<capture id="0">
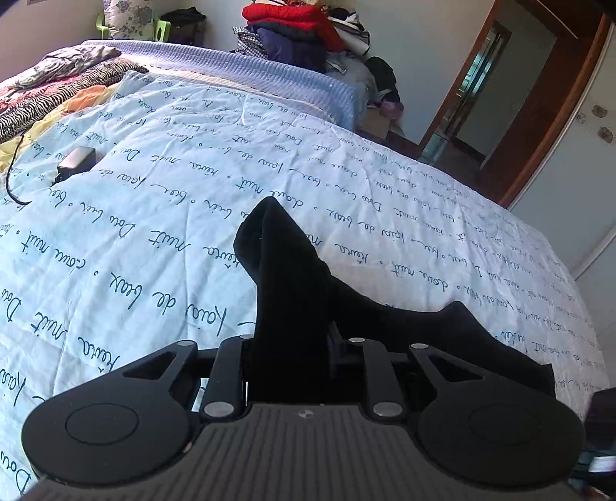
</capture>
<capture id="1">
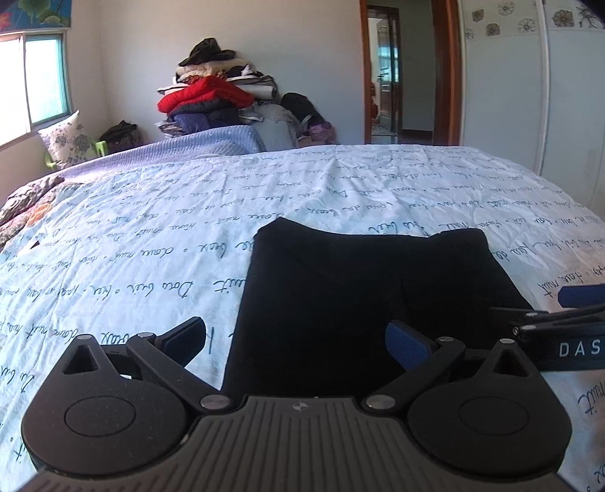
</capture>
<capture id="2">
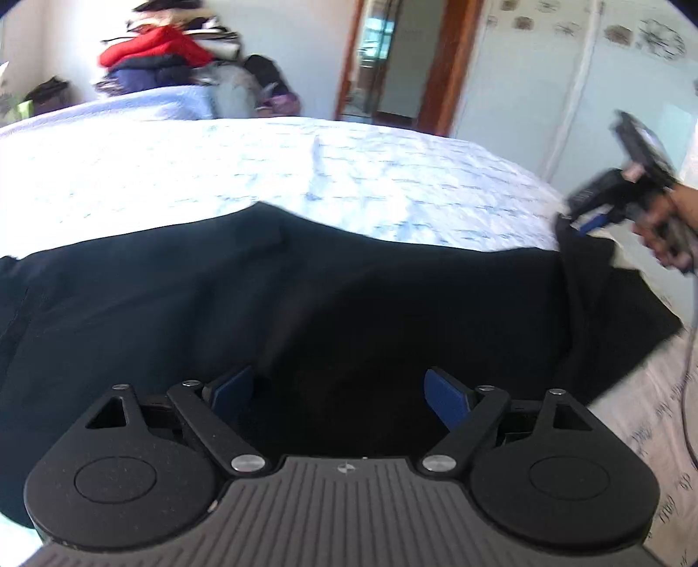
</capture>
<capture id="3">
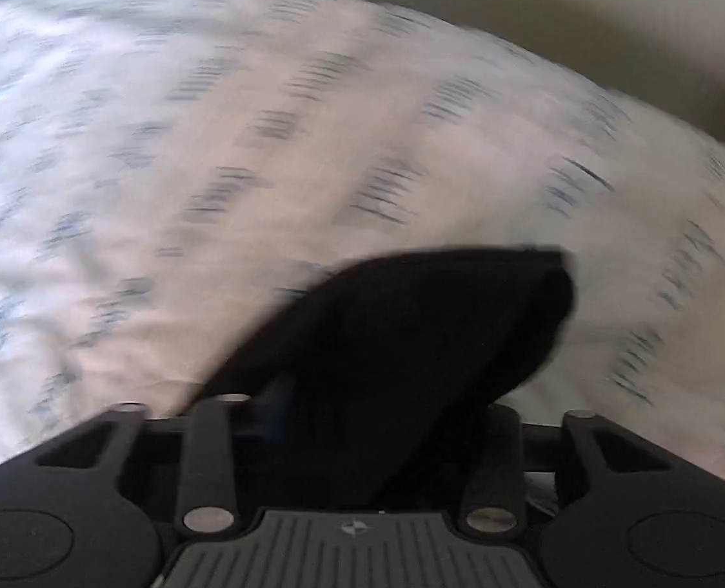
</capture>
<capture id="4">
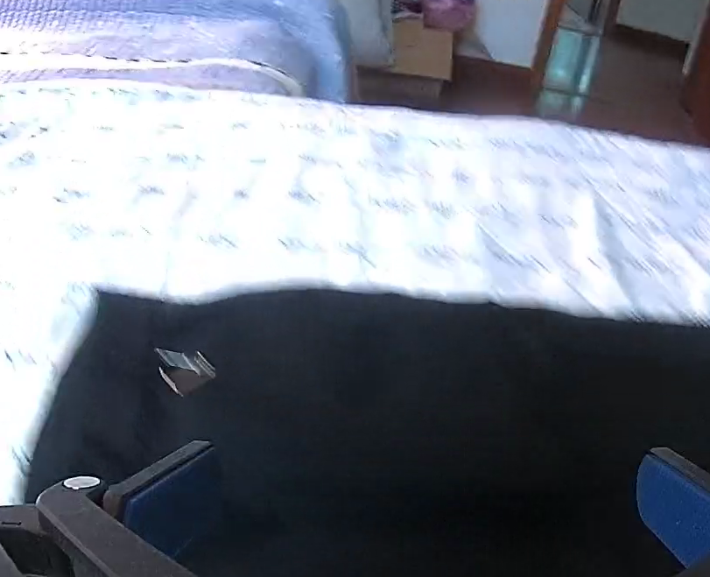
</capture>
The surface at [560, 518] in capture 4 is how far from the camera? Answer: 29.5 cm
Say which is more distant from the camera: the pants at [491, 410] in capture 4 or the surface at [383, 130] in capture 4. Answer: The surface at [383, 130] in capture 4
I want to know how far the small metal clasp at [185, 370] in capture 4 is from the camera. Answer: 34.3 cm
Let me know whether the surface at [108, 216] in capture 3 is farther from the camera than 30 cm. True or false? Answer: False
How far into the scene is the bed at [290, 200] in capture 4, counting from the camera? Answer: 53.0 cm
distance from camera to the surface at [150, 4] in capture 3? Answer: 26.2 cm
